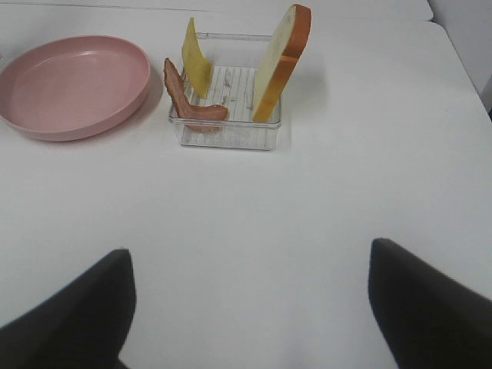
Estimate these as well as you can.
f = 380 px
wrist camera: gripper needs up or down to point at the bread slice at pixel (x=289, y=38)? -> Up.
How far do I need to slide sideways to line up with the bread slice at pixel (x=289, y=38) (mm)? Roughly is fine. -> 55 millimetres right.
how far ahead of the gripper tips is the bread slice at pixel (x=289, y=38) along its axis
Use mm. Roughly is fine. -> Around 344 millimetres.
